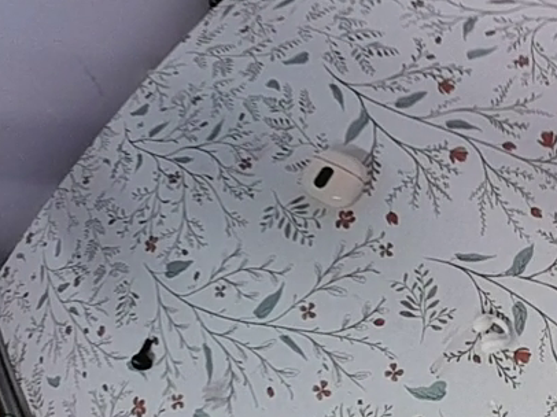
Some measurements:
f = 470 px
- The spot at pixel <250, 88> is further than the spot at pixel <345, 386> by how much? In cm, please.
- 19.2 centimeters
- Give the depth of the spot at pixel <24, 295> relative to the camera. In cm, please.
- 54.2 centimeters
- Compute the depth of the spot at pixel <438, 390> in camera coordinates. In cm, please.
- 28.1 centimeters
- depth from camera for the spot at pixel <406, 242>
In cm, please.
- 34.0 centimeters
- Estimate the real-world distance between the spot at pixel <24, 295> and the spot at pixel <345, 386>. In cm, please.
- 44.2 centimeters
